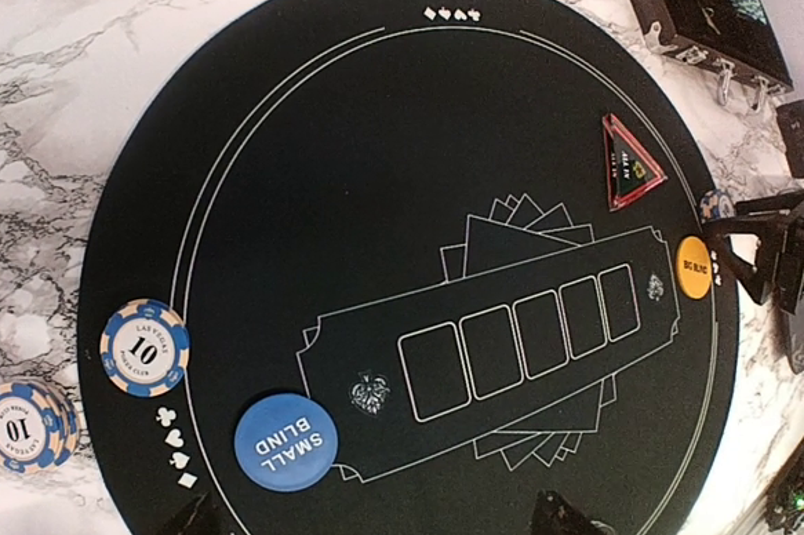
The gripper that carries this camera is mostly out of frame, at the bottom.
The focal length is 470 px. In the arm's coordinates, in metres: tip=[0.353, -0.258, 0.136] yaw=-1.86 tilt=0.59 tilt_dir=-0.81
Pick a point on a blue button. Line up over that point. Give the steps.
Blue button: pixel (287, 436)
Going straight down, the gripper lands at: (293, 415)
Offset right in the image ≈ -0.003 m
Offset up in the image ≈ -0.010 m
Image right, in the arm's axes = (cos(yaw), sin(yaw)) = (cos(-1.86), sin(-1.86)) = (-0.285, -0.958)
Image up, in the arm's axes = (-sin(yaw), cos(yaw)) = (0.958, -0.285)
Move = offset right × image right + offset up × image up = -0.003 × (-0.285, -0.958) + (-0.010) × (0.958, -0.285) = (-0.009, 0.006) m
Target = tip + move = (0.353, -0.258) + (-0.009, 0.006) = (0.344, -0.252) m
Distance to move = √((-0.009)² + 0.006²) = 0.011 m
Lined up already (within 0.02 m)? 0.011 < 0.02, so yes
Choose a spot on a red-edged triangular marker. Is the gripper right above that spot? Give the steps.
Red-edged triangular marker: pixel (633, 171)
Going straight down, the gripper lands at: (293, 415)
Offset right in the image ≈ 0.233 m
Offset up in the image ≈ 0.141 m
Image right, in the arm's axes = (cos(yaw), sin(yaw)) = (cos(-1.86), sin(-1.86)) = (-0.285, -0.958)
Image up, in the arm's axes = (-sin(yaw), cos(yaw)) = (0.958, -0.285)
Move = offset right × image right + offset up × image up = 0.233 × (-0.285, -0.958) + 0.141 × (0.958, -0.285) = (0.069, -0.263) m
Target = tip + move = (0.353, -0.258) + (0.069, -0.263) = (0.422, -0.521) m
Distance to move = √(0.069² + (-0.263)²) = 0.272 m
Lined up (within 0.02 m)? 0.272 ≥ 0.02, so no
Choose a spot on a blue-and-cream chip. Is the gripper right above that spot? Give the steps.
Blue-and-cream chip: pixel (144, 346)
Going straight down, the gripper lands at: (293, 415)
Offset right in the image ≈ -0.066 m
Offset up in the image ≈ 0.033 m
Image right, in the arm's axes = (cos(yaw), sin(yaw)) = (cos(-1.86), sin(-1.86)) = (-0.285, -0.958)
Image up, in the arm's axes = (-sin(yaw), cos(yaw)) = (0.958, -0.285)
Move = offset right × image right + offset up × image up = -0.066 × (-0.285, -0.958) + 0.033 × (0.958, -0.285) = (0.050, 0.054) m
Target = tip + move = (0.353, -0.258) + (0.050, 0.054) = (0.403, -0.204) m
Distance to move = √(0.050² + 0.054²) = 0.074 m
Lined up (within 0.02 m)? 0.074 ≥ 0.02, so no
